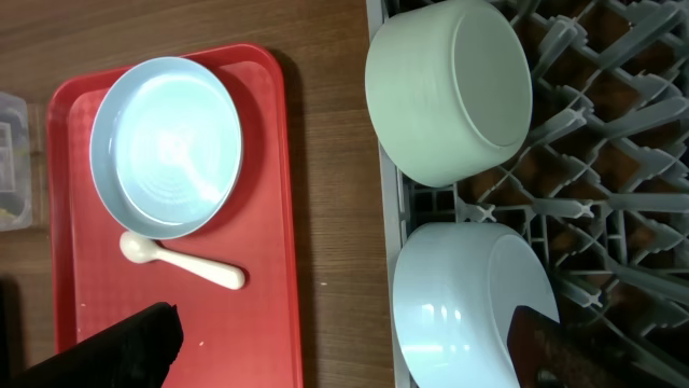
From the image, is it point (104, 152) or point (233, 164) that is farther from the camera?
point (104, 152)

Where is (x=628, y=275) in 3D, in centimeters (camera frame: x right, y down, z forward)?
(20.3, 5.8, 24.4)

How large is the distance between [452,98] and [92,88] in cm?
41.2

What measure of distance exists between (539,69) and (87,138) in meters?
0.465

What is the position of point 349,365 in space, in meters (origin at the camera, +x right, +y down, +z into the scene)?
(0.008, 0.159, 0.321)

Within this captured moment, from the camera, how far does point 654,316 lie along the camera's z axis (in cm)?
25.3

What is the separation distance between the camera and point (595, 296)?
9.86 inches

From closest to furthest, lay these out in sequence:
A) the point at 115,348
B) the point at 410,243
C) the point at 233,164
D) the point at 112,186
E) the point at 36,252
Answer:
the point at 115,348 < the point at 410,243 < the point at 233,164 < the point at 112,186 < the point at 36,252

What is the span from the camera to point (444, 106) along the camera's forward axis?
0.586 feet

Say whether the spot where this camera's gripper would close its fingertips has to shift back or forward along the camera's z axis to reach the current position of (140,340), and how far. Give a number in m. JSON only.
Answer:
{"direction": "back", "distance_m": 0.018}

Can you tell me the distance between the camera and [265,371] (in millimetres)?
340

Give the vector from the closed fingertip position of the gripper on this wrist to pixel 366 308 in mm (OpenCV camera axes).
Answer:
(23, 70, 223)

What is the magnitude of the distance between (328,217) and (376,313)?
0.097 m

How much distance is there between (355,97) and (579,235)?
214 mm

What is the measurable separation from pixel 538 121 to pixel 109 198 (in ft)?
1.389

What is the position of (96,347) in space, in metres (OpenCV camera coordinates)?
(-0.047, 0.030, 0.066)

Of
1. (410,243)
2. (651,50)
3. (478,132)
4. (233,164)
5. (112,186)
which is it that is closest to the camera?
(478,132)

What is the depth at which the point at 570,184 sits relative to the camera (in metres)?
0.265

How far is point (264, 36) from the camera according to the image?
0.348 m

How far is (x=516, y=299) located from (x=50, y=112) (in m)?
0.502

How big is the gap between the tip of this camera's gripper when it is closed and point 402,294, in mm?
106

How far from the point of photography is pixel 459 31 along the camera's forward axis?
0.180m

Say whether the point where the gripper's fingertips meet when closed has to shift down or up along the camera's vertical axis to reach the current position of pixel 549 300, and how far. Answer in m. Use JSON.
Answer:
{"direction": "down", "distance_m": 0.031}

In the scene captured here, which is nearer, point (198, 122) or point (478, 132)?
point (478, 132)

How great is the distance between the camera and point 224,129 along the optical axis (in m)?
0.350

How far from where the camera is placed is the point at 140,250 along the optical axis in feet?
1.207

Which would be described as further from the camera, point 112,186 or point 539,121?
point 112,186
